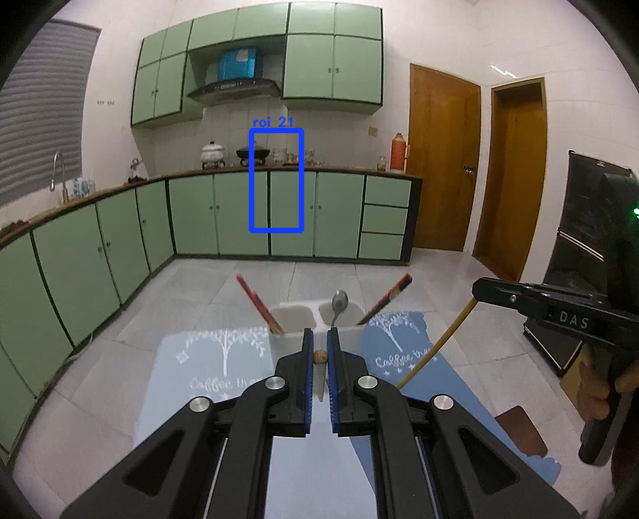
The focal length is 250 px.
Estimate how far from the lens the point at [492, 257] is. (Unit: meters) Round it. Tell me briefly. 2.3 m or so.
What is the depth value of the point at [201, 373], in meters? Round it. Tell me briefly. 0.4 m.
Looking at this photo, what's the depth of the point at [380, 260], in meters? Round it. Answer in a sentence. Its depth is about 2.0 m.
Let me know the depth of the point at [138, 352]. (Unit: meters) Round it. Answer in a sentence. It's 1.0 m away.
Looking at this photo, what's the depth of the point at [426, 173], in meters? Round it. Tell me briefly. Approximately 2.2 m.
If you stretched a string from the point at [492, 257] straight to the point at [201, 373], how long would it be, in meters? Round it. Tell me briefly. Best guess: 2.9 m.
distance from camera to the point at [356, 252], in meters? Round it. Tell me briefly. Roughly 2.0 m.
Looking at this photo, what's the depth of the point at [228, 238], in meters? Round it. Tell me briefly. Estimated at 2.0 m.
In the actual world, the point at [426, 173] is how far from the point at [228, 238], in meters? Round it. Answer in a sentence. It's about 2.0 m.
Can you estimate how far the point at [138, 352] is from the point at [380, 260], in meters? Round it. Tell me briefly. Looks like 1.9 m.
